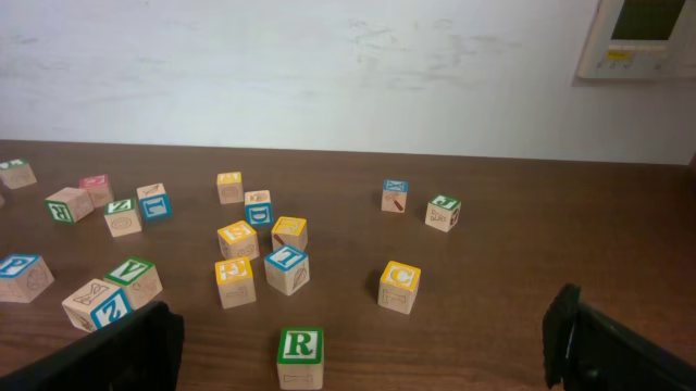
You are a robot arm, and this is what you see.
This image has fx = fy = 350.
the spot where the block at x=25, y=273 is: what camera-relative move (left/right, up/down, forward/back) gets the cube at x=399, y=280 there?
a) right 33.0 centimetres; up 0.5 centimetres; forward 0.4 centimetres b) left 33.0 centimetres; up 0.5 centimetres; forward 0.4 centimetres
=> b)
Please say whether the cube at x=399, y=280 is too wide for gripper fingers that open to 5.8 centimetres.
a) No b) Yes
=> a)
